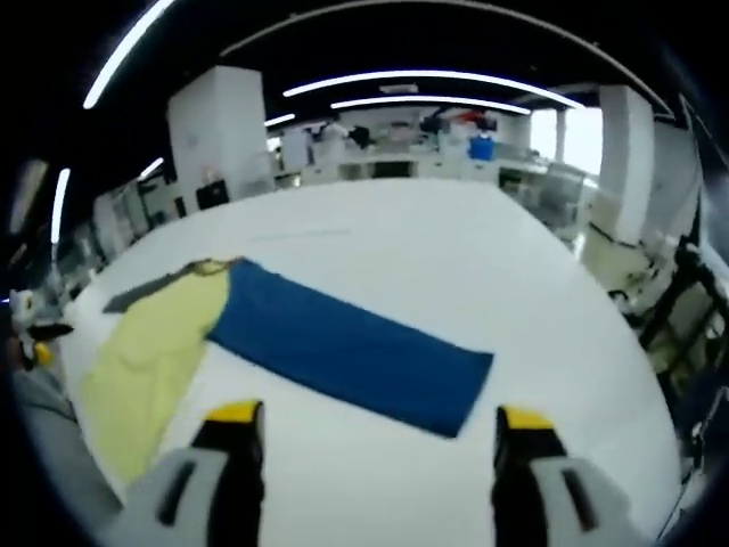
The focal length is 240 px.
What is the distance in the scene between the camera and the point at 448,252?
38.1 cm

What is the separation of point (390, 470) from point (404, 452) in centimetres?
1.7

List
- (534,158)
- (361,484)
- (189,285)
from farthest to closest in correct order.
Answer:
(534,158) → (189,285) → (361,484)

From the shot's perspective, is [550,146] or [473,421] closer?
[473,421]

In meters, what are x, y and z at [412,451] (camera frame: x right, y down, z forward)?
(0.027, 0.115, 0.145)

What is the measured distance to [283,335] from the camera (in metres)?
0.253

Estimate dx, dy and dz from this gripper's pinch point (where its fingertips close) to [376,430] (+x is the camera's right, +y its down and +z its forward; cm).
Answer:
(-1.1, 4.9, 3.5)

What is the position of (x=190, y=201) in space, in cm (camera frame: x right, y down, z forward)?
(-237.2, -119.8, 221.4)

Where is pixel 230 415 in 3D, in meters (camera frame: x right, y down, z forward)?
(-0.060, 0.051, 0.077)

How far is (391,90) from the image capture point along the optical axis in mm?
4468

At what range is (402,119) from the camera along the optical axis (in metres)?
4.994

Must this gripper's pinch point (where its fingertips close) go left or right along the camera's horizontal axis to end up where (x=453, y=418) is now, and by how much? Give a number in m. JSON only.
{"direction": "right", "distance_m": 0.050}

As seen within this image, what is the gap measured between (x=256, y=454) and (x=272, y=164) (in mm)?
2903

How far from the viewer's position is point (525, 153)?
11.402 ft

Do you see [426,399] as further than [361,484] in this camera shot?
Yes

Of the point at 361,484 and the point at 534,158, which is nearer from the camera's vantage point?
the point at 361,484

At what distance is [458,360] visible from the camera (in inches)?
8.19

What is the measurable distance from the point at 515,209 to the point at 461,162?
1717 mm

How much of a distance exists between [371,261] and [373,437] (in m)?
0.270

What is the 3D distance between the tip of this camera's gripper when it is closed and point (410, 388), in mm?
70

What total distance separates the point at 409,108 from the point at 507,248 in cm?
668.0

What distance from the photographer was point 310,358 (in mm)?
225

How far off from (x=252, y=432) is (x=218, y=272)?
1.410 ft

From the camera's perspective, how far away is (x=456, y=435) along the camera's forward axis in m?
0.151

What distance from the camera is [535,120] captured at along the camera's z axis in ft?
13.254

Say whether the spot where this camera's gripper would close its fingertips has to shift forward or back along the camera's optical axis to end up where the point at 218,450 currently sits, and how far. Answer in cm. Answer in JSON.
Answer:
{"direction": "back", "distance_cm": 7.3}

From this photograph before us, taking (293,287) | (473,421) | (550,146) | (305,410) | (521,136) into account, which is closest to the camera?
(473,421)
